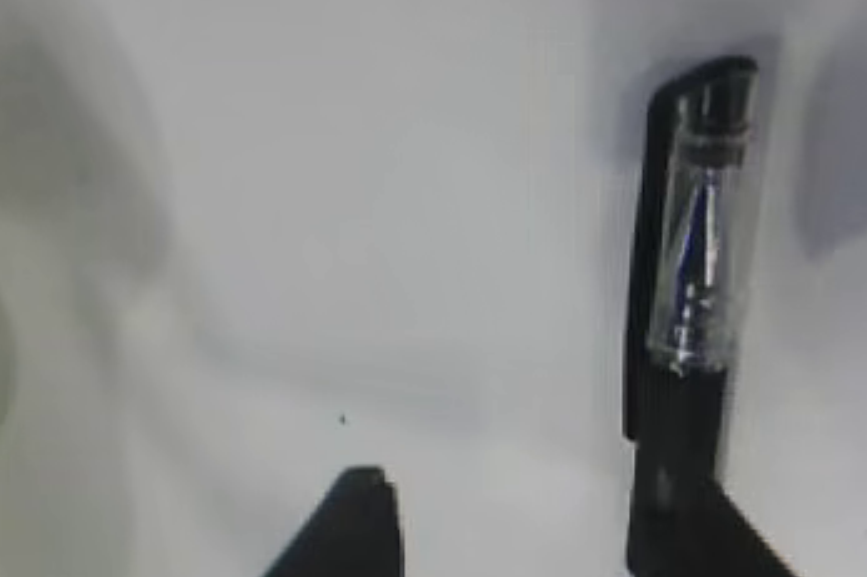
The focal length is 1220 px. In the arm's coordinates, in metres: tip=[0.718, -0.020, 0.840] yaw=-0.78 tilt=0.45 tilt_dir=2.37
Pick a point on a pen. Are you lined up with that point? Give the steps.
Pen: at (688, 253)
Going straight down, the gripper lands at: (633, 330)
Gap right in the picture ≈ 0.006 m
Gap up in the picture ≈ 0.011 m
Picture right, in the arm's axes = (cos(yaw), sin(yaw)) = (cos(-0.78), sin(-0.78)) = (0.711, -0.703)
Picture up, in the arm's axes = (-sin(yaw), cos(yaw)) = (0.703, 0.711)
Move = gap right · picture right + gap up · picture up = 0.006 · (0.711, -0.703) + 0.011 · (0.703, 0.711) = (0.012, 0.004) m
Target = tip + move = (0.718, -0.020) + (0.012, 0.004) = (0.730, -0.016) m
Distance to move = √(0.012² + 0.004²) = 0.013 m
Lined up (within 0.02 m)? 0.013 < 0.02, so yes
